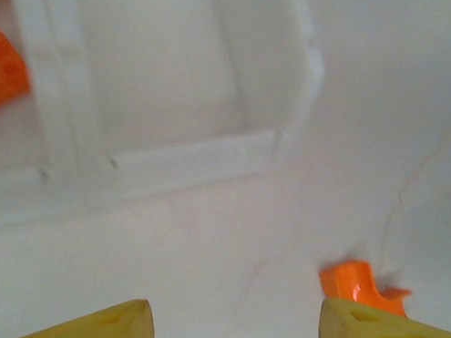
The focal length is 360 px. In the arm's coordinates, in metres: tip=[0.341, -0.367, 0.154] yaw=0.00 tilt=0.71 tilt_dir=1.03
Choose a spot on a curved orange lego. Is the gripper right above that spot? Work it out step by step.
Curved orange lego: at (350, 281)
Where the gripper would land: (146, 272)
Offset right in the image ~ 0.138 m
Offset up in the image ~ -0.012 m
Image right, in the arm's axes = (cos(yaw), sin(yaw)) = (cos(0.00), sin(0.00)) = (1.000, 0.000)
Image up, in the arm's axes = (-sin(yaw), cos(yaw)) = (0.000, 1.000)
Move = offset right * image right + offset up * image up = 0.138 * (1.000, 0.000) + (-0.012) * (0.000, 1.000) = (0.138, -0.012) m
Target = tip + move = (0.341, -0.367) + (0.138, -0.012) = (0.479, -0.379) m
Length of the move = sqrt(0.138**2 + (-0.012)**2) = 0.139 m
Lined up (within 0.02 m)? 0.139 >= 0.02, so no
